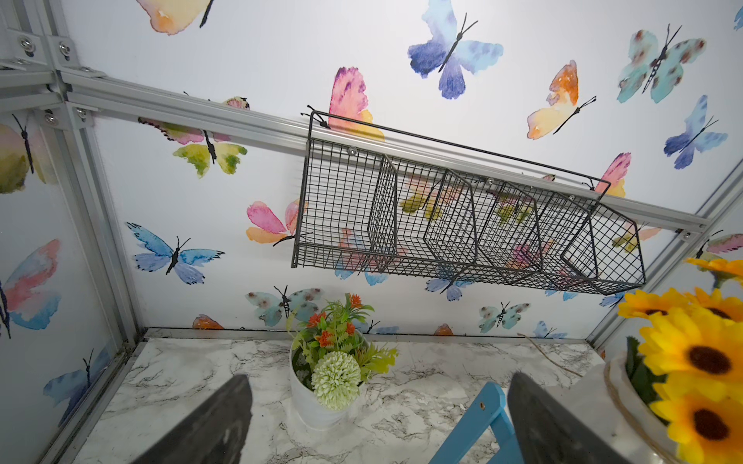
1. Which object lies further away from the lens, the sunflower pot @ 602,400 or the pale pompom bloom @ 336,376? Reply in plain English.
My answer is the pale pompom bloom.
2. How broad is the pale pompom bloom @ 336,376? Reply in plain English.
Something like 6.2 centimetres.
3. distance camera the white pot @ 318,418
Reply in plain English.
It's 39.3 centimetres away.
